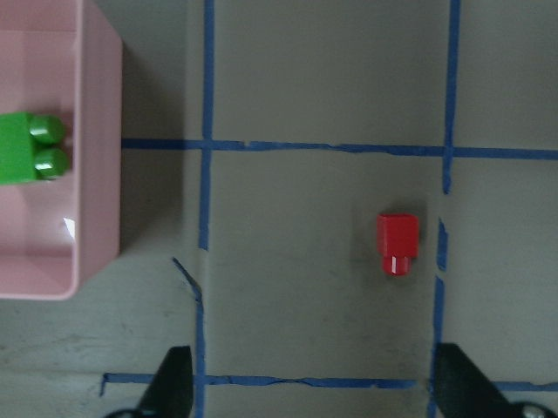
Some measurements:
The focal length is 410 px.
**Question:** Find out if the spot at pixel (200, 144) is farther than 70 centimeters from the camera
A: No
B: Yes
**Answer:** A: No

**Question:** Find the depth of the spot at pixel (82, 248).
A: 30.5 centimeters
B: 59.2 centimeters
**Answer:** A: 30.5 centimeters

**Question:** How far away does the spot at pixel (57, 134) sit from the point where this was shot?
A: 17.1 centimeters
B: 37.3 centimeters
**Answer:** B: 37.3 centimeters

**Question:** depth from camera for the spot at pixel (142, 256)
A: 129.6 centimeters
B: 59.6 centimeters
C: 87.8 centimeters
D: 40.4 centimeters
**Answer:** D: 40.4 centimeters

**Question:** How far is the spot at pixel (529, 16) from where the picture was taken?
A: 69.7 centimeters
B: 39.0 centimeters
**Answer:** B: 39.0 centimeters

